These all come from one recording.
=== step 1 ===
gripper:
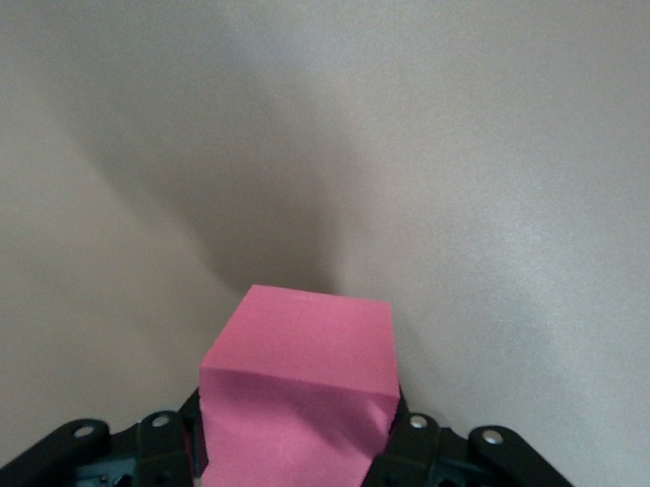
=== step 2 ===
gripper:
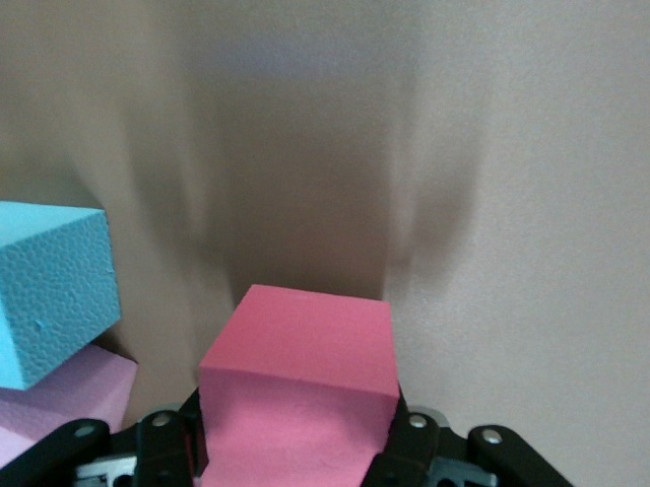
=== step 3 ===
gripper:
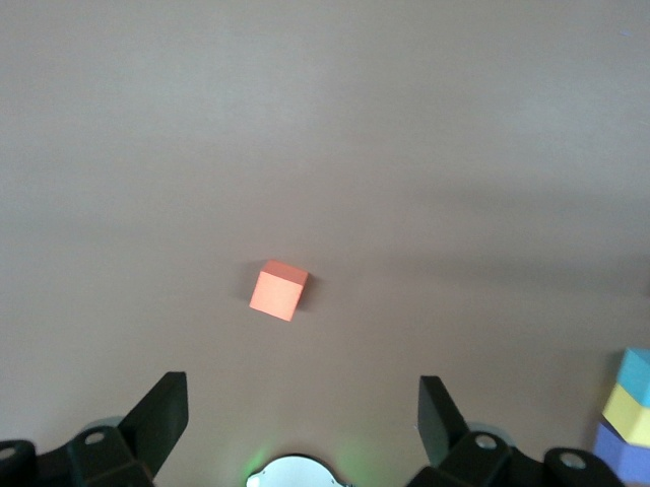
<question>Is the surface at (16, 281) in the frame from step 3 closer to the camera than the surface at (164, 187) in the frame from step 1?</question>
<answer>no</answer>
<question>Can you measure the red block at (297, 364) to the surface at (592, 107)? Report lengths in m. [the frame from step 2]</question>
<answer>0.136 metres</answer>
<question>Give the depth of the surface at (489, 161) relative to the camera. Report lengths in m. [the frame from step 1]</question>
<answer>0.200 metres</answer>
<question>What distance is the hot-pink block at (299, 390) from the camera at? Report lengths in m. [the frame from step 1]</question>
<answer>0.114 metres</answer>
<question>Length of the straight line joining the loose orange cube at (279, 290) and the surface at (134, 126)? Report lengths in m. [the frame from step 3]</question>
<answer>0.316 metres</answer>
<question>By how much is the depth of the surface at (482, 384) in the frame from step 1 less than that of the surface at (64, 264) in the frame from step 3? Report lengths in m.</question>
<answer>0.390 metres</answer>
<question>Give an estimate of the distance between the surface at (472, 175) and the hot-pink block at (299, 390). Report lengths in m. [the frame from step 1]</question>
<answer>0.145 metres</answer>
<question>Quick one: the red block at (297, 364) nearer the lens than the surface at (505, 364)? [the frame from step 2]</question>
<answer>yes</answer>
